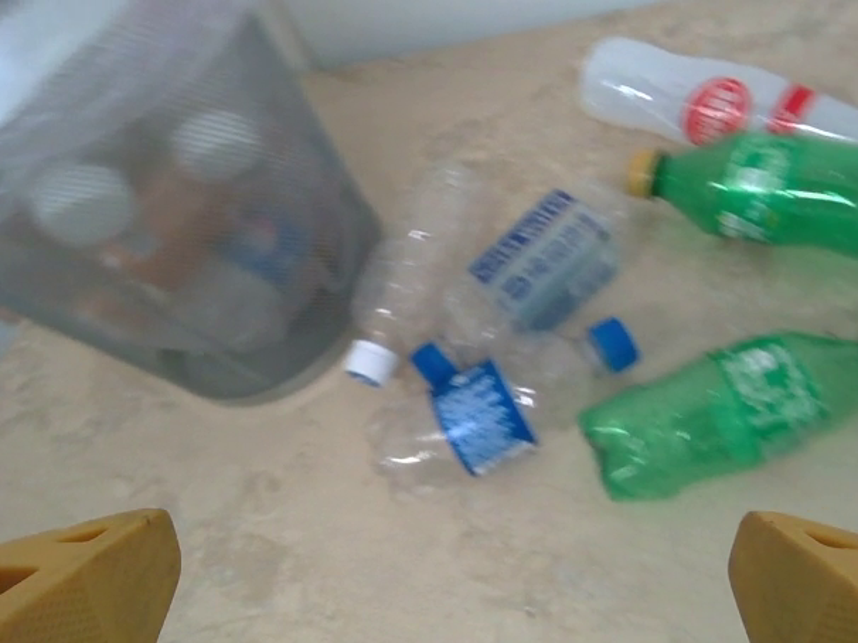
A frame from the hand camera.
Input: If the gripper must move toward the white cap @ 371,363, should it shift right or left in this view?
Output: left
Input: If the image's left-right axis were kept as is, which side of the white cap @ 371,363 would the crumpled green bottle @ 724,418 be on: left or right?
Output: right
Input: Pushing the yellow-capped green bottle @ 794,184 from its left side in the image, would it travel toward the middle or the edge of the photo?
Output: the edge
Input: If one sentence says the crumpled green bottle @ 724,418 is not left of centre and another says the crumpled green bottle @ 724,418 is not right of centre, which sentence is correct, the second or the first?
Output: the first
